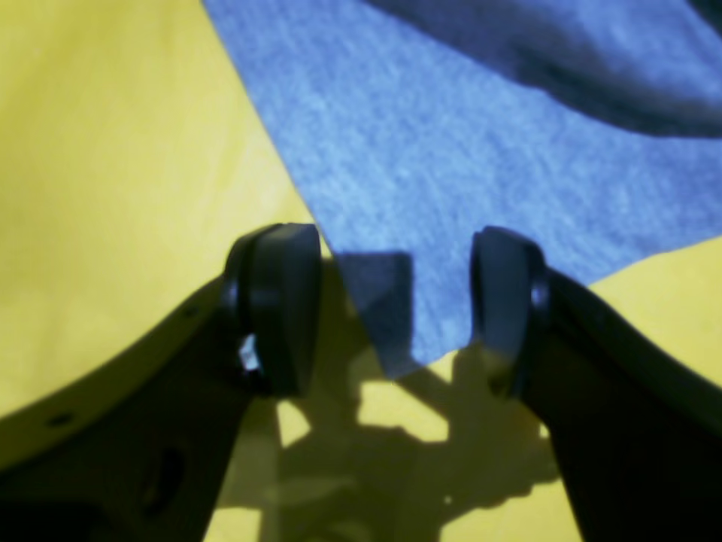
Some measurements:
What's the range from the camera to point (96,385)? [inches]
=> about 2.5 in
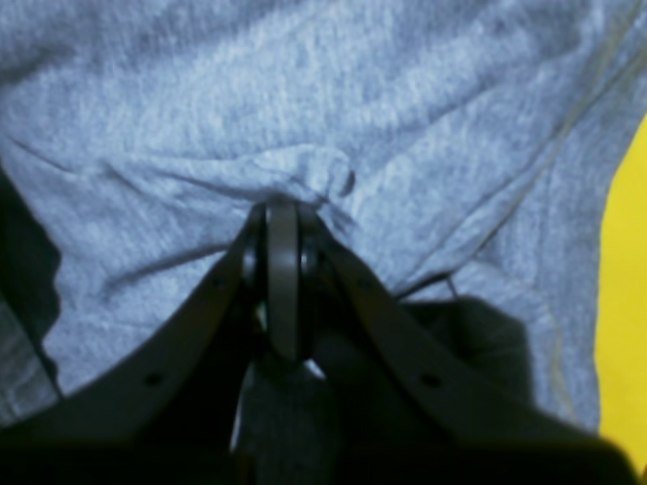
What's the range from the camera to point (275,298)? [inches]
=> about 3.6 in
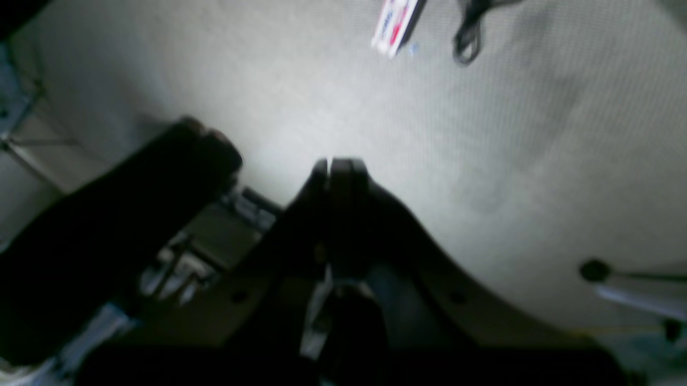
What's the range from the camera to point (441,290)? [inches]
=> about 2.4 in
